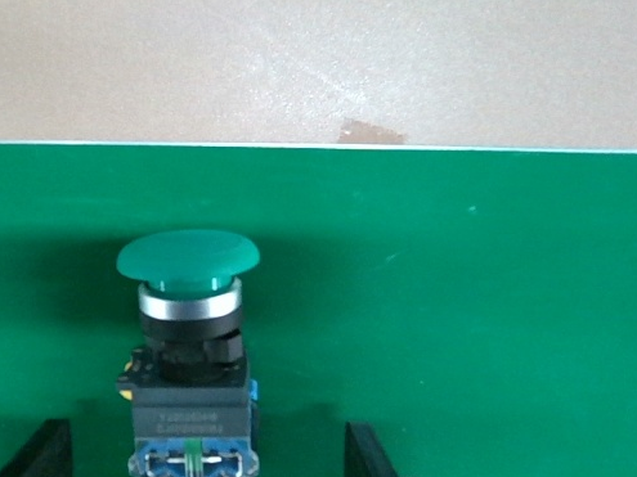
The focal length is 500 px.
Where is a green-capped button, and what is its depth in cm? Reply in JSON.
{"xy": [194, 261], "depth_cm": 13.5}
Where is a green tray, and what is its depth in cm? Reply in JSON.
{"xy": [452, 300], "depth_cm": 15.4}
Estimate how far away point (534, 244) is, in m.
0.151
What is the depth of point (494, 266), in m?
0.152
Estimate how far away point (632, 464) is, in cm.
16.2
